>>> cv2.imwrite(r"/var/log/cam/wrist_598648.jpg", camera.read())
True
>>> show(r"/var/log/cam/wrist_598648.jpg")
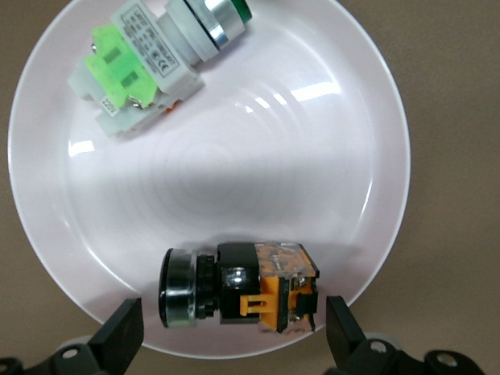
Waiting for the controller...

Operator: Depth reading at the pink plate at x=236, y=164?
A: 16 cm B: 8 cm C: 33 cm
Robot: A
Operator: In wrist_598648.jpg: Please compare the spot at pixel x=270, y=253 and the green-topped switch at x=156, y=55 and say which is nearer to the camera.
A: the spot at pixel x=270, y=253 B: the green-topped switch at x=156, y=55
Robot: B
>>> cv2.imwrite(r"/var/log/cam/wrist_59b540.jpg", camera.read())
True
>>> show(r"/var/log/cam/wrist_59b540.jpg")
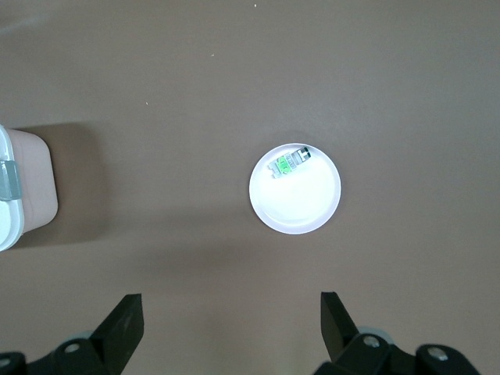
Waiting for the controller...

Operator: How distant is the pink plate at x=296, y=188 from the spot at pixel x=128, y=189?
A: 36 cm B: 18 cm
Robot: A
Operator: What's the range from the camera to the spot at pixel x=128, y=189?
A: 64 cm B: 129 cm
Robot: A
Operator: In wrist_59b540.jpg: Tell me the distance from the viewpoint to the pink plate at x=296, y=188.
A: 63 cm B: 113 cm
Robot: A
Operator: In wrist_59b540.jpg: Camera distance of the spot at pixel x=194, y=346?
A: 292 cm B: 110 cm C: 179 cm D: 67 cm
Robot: D
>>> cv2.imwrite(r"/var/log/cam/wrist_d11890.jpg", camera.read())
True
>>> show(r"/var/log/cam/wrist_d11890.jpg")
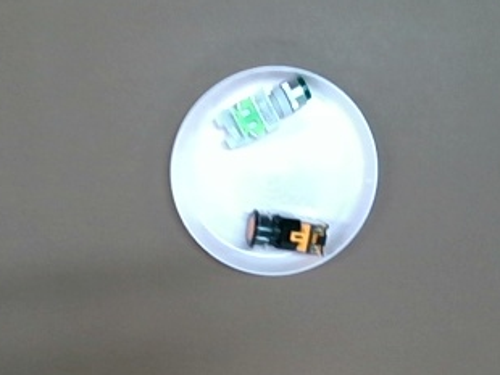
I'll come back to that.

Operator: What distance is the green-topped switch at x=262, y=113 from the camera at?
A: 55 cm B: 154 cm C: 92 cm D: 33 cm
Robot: A
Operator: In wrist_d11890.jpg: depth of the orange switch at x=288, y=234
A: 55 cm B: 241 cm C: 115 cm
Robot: A
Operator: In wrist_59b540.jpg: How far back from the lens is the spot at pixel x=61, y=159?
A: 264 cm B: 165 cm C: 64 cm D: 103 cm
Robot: C
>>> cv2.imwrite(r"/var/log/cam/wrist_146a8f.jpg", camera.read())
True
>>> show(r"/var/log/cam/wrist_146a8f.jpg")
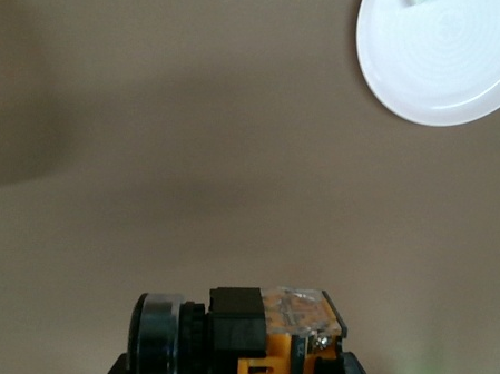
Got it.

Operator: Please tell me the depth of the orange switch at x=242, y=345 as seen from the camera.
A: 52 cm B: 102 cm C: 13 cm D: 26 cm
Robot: C
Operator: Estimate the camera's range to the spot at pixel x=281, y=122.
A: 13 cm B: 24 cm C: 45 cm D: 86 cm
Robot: C
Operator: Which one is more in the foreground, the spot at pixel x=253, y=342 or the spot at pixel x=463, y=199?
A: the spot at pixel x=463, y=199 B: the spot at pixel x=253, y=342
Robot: B
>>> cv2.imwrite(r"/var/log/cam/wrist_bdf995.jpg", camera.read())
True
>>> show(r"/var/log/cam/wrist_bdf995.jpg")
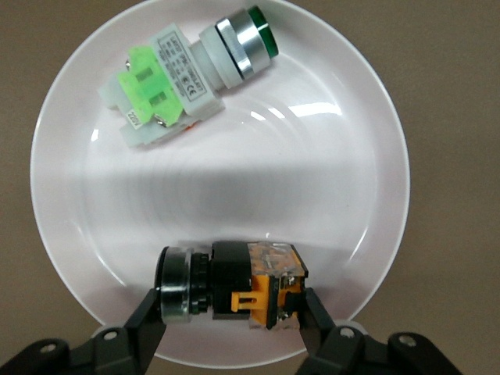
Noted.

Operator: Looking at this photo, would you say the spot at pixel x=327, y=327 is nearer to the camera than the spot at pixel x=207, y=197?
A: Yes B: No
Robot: A
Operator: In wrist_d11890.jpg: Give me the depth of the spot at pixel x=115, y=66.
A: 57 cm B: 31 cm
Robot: A
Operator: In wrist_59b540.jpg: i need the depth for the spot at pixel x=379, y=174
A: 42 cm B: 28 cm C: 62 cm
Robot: C
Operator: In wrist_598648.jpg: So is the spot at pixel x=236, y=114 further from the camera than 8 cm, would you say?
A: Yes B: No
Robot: A
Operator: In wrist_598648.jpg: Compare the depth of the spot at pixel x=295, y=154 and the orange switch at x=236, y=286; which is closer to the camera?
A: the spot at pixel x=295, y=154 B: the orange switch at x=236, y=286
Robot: B
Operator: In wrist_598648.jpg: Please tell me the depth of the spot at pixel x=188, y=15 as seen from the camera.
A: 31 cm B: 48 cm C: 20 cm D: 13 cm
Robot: D
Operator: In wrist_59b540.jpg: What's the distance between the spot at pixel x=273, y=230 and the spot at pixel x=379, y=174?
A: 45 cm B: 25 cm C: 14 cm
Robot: B
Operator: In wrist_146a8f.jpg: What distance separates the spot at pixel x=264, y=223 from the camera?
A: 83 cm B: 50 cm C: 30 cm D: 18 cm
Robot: B
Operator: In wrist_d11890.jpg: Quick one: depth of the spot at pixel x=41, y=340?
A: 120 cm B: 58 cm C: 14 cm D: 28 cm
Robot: B
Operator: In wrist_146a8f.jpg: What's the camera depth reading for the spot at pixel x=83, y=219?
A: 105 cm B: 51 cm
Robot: B
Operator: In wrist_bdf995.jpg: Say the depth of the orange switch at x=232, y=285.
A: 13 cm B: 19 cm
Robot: A
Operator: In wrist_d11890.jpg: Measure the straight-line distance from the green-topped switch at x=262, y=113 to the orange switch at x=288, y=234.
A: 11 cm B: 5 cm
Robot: A
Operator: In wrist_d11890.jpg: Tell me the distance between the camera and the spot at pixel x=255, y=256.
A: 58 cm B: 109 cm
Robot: A
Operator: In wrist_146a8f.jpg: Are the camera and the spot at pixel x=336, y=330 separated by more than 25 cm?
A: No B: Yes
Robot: A
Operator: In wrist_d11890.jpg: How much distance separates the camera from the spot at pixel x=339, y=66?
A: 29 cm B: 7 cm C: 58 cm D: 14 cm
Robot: C
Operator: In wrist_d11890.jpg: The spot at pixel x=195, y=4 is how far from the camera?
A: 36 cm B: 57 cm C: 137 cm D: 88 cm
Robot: B
